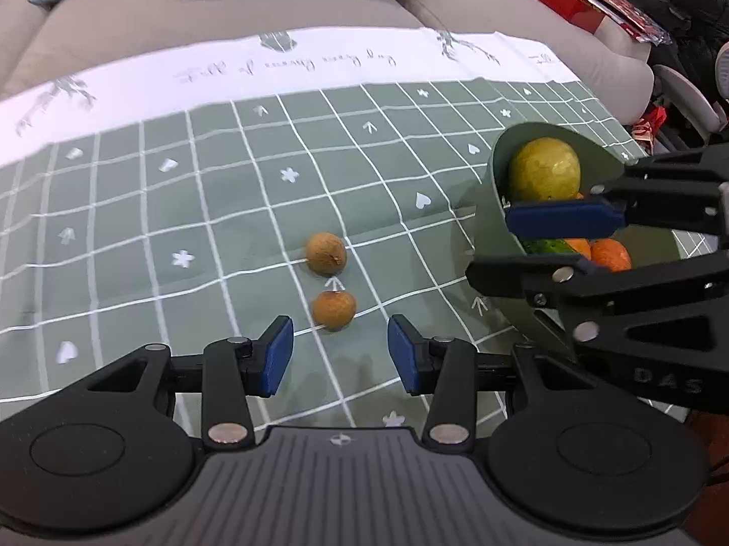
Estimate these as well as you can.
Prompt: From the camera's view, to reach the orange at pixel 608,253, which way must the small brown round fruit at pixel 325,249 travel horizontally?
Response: Right.

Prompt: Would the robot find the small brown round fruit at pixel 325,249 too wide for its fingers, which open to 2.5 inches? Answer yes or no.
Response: No.

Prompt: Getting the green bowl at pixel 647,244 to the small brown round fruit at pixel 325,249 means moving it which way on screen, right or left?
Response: Left.

